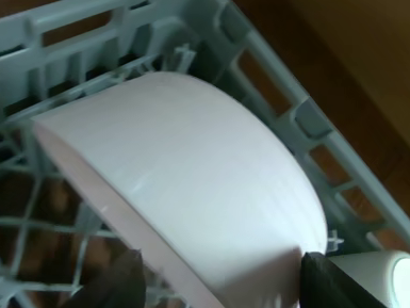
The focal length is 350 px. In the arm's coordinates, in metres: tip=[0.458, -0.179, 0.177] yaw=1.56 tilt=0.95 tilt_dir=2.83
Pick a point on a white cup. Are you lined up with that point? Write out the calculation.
White cup: at (407, 283)
Spot straight below the gripper: (220, 268)
Error right in the image ≈ 0.170 m
Error up in the image ≈ 0.007 m (as if seen from straight overhead; perspective puts the point's pixel below the landing spot)
Image right, in the arm's axes = (cos(yaw), sin(yaw)) = (cos(1.56), sin(1.56)) = (0.011, 1.000)
Image up, in the arm's axes = (-sin(yaw), cos(yaw)) = (-1.000, 0.011)
Move = error right × image right + error up × image up = 0.170 × (0.011, 1.000) + 0.007 × (-1.000, 0.011) = (-0.005, 0.170) m
Goal = tip + move = (0.458, -0.179) + (-0.005, 0.170) = (0.453, -0.009) m
Distance to move = √((-0.005)² + 0.170²) = 0.170 m
Lined up (within 0.02 m)? 0.170 ≥ 0.02, so no
